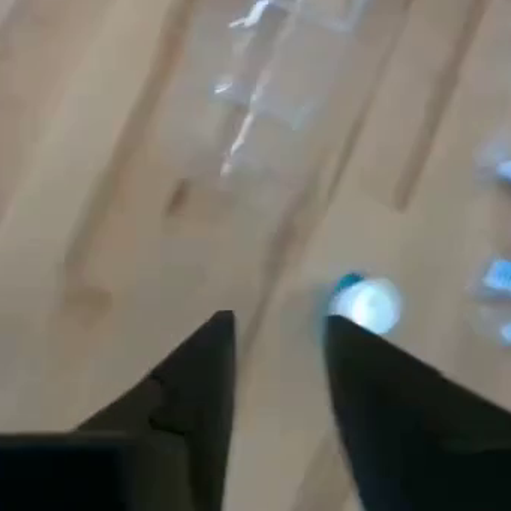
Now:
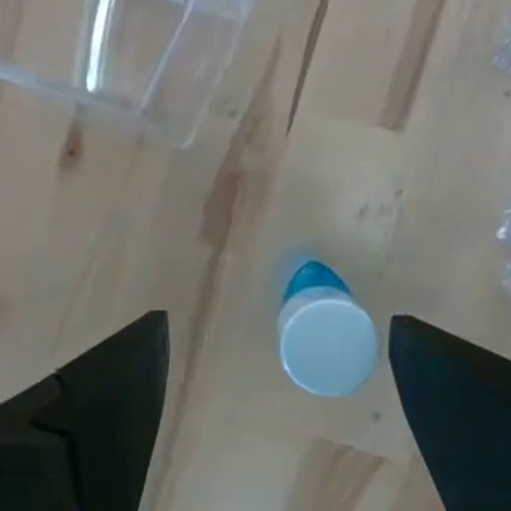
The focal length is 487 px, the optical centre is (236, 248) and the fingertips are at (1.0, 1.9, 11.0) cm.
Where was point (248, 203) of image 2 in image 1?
[296, 248]
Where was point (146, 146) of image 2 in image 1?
[232, 202]
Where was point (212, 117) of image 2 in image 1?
[276, 187]
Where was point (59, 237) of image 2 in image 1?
[159, 259]
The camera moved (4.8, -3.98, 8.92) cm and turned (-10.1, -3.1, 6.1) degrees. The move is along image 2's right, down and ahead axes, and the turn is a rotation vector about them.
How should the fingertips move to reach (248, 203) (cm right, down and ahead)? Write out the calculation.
In image 1: (296, 248)
Lens distortion: small
Without the rotation = (296, 248) rotated by (10.1, 3.1, -6.1) degrees = (319, 153)
Shift in x = 319 - 248 = 71 px
Pixels from centre = 319 - 236 = 83 px
Depth = (focal length × move right - pixels from centre × move ahead) / shift = (487 × 4.8 - 83 × 8.92) / 71 = (2337.6 - 740.36) / 71 = 1597.24 / 71 = 22.5 cm
Right of the camera = (x - centre x) × depth / focal length = (248 - 236) × 22.5 / 487 = 0.6 cm
Down from the camera = (y - centre y) × depth / focal length = (203 - 248) × 22.5 / 487 = -2.1 cm
Offset = (right, down, depth) - fingertips = (0.6, -2.1, 22.5) - (1.0, 1.9, 11.0) = (-0.4, -4.0, 11.5) cm
Between the fingers? no
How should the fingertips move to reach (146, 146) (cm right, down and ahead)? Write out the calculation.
In image 1: (232, 202)
Lens distortion: small
Without the rotation = (232, 202) rotated by (10.1, 3.1, -6.1) degrees = (249, 112)
Shift in x = 249 - 146 = 103 px
Pixels from centre = 249 - 236 = 13 px
Depth = (focal length × move right - pixels from centre × move ahead) / shift = (487 × 4.8 - 13 × 8.92) / 103 = (2337.6 - 115.96) / 103 = 2221.64 / 103 = 21.6 cm
Right of the camera = (x - centre x) × depth / focal length = (146 - 236) × 21.6 / 487 = -4.0 cm
Down from the camera = (y - centre y) × depth / focal length = (146 - 248) × 21.6 / 487 = -4.5 cm
Offset = (right, down, depth) - fingertips = (-4.0, -4.5, 21.6) - (1.0, 1.9, 11.0) = (-5.0, -6.4, 10.6) cm
Between the fingers? no
